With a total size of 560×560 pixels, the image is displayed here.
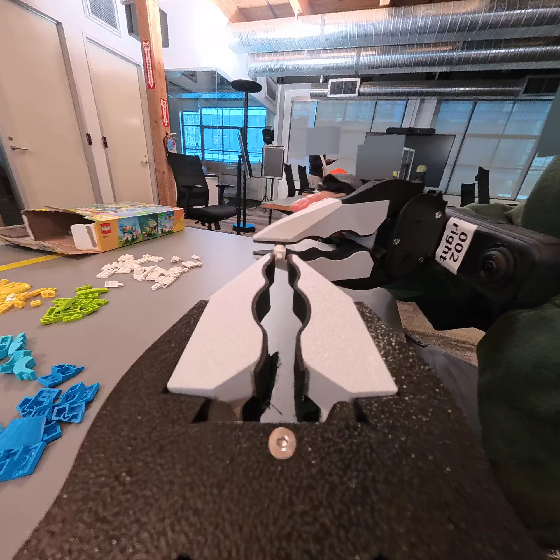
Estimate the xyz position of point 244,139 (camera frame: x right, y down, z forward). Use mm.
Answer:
(-249, -977, 1638)

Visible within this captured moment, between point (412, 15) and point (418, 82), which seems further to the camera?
point (418, 82)

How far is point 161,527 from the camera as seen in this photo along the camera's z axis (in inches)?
1.54

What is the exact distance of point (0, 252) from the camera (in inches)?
16.56

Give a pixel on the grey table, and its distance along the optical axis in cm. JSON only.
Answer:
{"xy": [157, 306], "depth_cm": 30.1}

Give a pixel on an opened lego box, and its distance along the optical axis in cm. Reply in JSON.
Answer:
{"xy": [121, 224], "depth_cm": 48.9}

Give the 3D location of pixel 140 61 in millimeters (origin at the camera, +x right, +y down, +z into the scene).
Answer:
(-2390, -3731, 4015)

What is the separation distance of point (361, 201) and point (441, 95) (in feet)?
22.452

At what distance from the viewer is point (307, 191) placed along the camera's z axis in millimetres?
3000

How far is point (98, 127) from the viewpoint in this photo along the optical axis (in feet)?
11.676

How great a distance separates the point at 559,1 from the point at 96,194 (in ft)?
21.615

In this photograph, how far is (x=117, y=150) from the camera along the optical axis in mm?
3965

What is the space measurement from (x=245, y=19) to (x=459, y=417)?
647.6 centimetres

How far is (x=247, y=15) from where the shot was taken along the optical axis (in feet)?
13.913

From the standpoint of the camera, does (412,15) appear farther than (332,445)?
Yes

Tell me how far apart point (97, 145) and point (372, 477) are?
4.986 m

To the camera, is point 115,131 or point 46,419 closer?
point 46,419

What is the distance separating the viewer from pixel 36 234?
492 mm

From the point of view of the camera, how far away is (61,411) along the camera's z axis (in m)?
0.163
